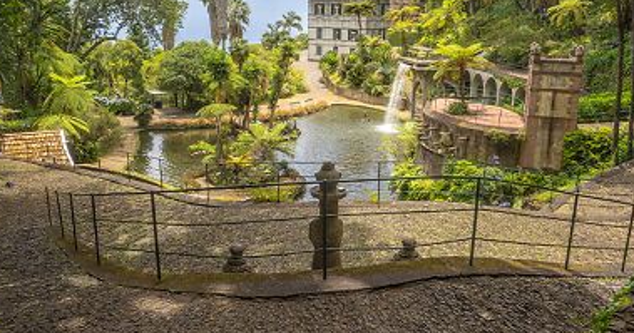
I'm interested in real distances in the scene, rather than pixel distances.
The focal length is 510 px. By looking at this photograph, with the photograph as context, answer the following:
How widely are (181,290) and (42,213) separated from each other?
5.56 m

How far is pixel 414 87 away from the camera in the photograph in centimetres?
3280

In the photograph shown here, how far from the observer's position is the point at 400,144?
88.7 feet

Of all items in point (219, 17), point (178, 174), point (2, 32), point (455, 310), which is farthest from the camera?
point (219, 17)

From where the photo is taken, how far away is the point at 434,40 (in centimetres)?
3495

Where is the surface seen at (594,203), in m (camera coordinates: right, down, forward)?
(6.85, 0.89, 12.56)

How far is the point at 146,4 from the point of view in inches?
1090

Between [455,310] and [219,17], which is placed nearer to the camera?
[455,310]

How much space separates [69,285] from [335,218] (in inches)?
135

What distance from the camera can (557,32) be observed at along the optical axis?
29347 mm

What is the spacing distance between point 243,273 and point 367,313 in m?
1.85

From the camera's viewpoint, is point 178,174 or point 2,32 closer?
point 2,32

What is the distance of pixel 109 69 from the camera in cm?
4148

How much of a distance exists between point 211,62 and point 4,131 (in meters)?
12.4

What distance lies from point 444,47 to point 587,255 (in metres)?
14.6

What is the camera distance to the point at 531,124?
17.8m

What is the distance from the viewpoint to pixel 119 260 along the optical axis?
830 cm

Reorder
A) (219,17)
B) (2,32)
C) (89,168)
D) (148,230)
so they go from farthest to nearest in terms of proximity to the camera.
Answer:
(219,17) → (89,168) → (148,230) → (2,32)

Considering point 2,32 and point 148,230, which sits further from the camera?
point 148,230

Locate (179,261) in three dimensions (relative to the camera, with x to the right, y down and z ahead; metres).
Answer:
(-2.20, 1.52, 8.28)

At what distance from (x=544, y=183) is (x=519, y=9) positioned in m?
22.0

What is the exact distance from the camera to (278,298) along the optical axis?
18.4ft

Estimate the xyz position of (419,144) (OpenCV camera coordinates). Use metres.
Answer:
(4.58, -1.01, 22.69)
